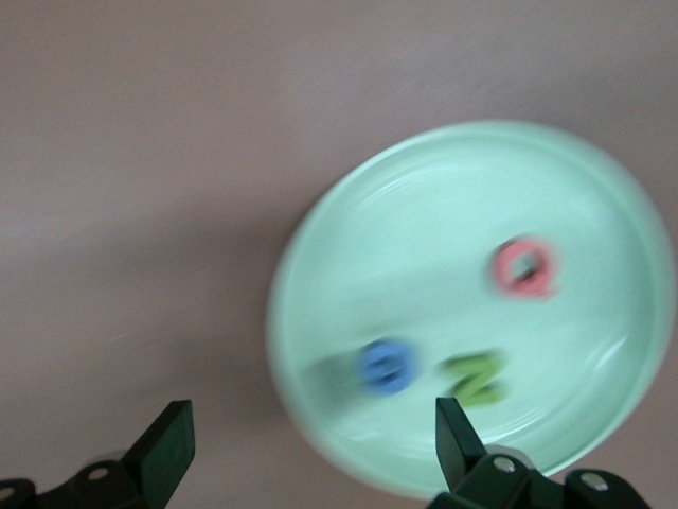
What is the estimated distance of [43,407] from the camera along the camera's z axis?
240mm

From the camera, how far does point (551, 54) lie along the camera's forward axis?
203 millimetres

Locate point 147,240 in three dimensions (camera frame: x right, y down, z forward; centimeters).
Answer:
(-10.4, -0.9, 22.0)

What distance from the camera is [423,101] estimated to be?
0.207 m

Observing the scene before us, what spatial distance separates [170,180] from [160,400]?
12.8cm

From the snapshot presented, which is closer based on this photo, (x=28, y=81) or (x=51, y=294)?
(x=28, y=81)

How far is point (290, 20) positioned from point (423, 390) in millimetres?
208

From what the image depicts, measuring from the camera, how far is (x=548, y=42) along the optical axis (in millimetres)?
201

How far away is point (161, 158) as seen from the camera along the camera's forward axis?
211 millimetres

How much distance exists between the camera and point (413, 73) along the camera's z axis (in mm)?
204

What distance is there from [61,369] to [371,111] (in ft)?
0.742

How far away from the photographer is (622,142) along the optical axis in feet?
0.696

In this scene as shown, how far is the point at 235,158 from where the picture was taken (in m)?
0.211

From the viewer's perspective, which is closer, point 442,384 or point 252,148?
point 252,148

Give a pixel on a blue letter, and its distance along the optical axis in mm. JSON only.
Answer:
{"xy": [385, 365], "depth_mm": 227}

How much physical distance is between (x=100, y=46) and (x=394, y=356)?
0.717 feet

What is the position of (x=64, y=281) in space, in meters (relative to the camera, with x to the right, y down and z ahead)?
(-0.153, 0.014, 0.224)

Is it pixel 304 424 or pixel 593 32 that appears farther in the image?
pixel 304 424
